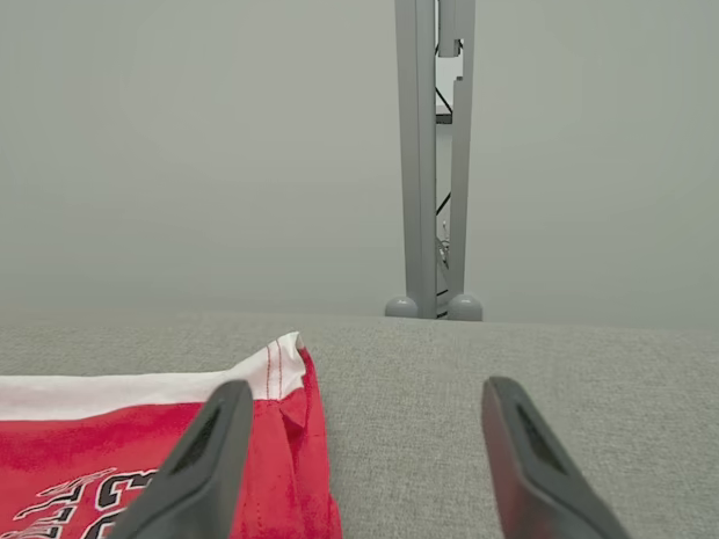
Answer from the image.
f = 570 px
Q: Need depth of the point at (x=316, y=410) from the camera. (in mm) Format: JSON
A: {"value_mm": 239}
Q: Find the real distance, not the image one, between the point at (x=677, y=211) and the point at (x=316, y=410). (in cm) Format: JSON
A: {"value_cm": 48.7}
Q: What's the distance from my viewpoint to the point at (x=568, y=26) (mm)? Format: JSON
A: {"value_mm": 536}
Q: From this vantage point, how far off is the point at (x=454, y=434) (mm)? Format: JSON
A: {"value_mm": 246}
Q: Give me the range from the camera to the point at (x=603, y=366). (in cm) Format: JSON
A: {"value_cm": 30.0}
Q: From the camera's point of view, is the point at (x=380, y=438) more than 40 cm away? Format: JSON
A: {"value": false}
